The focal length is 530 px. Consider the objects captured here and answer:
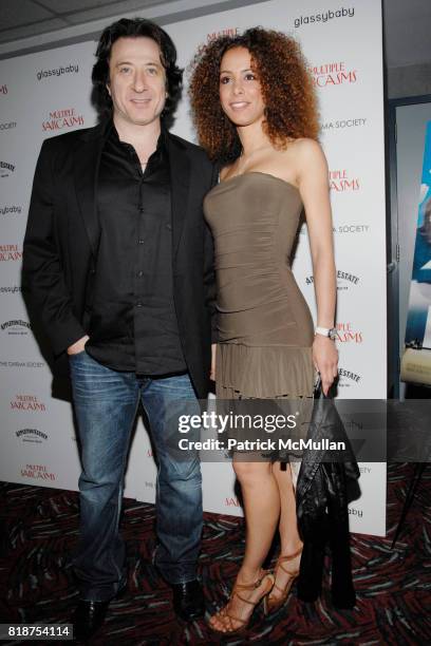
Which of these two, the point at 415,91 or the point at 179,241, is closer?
the point at 179,241

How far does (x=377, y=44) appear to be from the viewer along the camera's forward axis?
2.36 m

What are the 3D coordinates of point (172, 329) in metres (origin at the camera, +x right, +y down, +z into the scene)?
(-0.16, 0.03, 1.93)

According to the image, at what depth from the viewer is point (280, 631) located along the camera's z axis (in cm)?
192

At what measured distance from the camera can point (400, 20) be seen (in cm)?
422

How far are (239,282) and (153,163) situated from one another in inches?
21.6

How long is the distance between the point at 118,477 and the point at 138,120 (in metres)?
1.33

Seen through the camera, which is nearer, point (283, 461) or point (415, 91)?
point (283, 461)

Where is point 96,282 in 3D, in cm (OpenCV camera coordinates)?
(-43, -15, 192)

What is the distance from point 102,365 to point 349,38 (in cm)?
184

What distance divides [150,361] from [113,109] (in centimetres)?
98

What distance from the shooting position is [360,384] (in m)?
2.59

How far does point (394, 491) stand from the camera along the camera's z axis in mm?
3131

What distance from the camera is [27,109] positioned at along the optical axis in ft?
9.89

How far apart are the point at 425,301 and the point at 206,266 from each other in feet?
3.86

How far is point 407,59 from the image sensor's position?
16.7ft

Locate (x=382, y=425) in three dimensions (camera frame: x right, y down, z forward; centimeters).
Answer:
(87, 53, 273)

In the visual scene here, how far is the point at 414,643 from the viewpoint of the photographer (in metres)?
1.83

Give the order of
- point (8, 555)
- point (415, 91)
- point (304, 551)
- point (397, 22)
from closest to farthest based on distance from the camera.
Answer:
point (304, 551), point (8, 555), point (397, 22), point (415, 91)

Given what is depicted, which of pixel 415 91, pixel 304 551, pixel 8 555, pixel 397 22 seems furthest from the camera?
pixel 415 91

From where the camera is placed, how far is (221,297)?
1951 mm

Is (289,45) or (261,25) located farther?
(261,25)

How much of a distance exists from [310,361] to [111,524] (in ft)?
3.22
